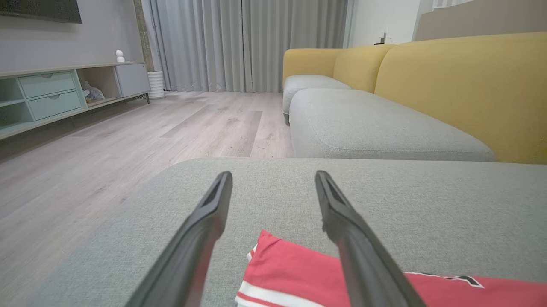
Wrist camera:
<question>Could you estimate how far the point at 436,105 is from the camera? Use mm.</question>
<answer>901</answer>
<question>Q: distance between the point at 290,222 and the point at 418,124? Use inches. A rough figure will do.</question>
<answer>26</answer>
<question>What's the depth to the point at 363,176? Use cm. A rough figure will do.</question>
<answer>35</answer>
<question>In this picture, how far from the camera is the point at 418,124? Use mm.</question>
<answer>689</answer>
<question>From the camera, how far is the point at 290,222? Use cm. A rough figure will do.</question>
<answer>25</answer>
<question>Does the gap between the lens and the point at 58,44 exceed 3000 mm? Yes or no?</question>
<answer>no</answer>
